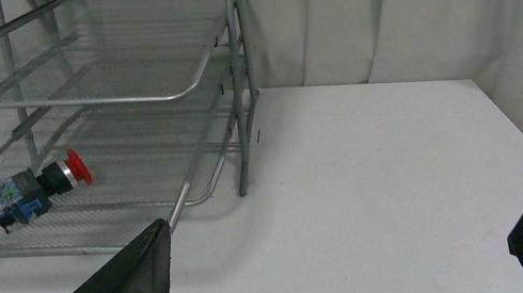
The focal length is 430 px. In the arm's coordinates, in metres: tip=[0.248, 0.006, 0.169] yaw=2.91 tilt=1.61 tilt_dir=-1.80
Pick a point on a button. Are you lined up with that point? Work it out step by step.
Button: pixel (37, 182)
Where the gripper would land if it went straight down: below the picture
Gap right in the picture: about -0.229 m
Gap up in the picture: about 0.215 m
Picture right, in the arm's axes = (cos(yaw), sin(yaw)) = (cos(2.91), sin(2.91)) = (-0.973, 0.230)
Picture up, in the arm's axes = (-sin(yaw), cos(yaw)) = (-0.230, -0.973)
Move = gap right * picture right + gap up * picture up = -0.229 * (-0.973, 0.230) + 0.215 * (-0.230, -0.973) = (0.173, -0.262) m
Target = tip + move = (0.248, 0.006) + (0.173, -0.262) = (0.421, -0.256) m
Distance to move = sqrt(0.173^2 + (-0.262)^2) = 0.314 m
Lined up (within 0.02 m)? 0.314 >= 0.02, so no
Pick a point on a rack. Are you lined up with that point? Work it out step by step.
Rack: pixel (234, 25)
Where the gripper would land if it went straight down: below the picture
Gap right in the picture: about -0.080 m
Gap up in the picture: about 0.421 m
Picture right, in the arm's axes = (cos(yaw), sin(yaw)) = (cos(2.91), sin(2.91)) = (-0.973, 0.230)
Picture up, in the arm's axes = (-sin(yaw), cos(yaw)) = (-0.230, -0.973)
Move = gap right * picture right + gap up * picture up = -0.080 * (-0.973, 0.230) + 0.421 * (-0.230, -0.973) = (-0.019, -0.428) m
Target = tip + move = (0.248, 0.006) + (-0.019, -0.428) = (0.229, -0.422) m
Distance to move = sqrt((-0.019)^2 + (-0.428)^2) = 0.428 m
Lined up (within 0.02 m)? 0.428 >= 0.02, so no
